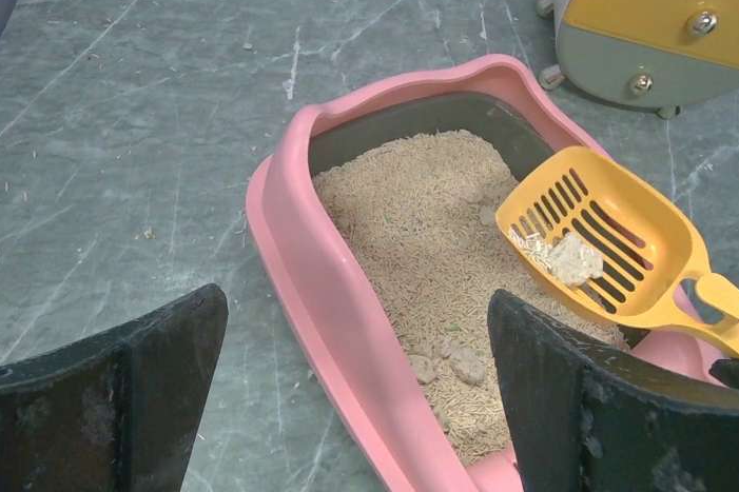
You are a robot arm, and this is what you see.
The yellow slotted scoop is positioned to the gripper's right.
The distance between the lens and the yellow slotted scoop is 30.2cm.
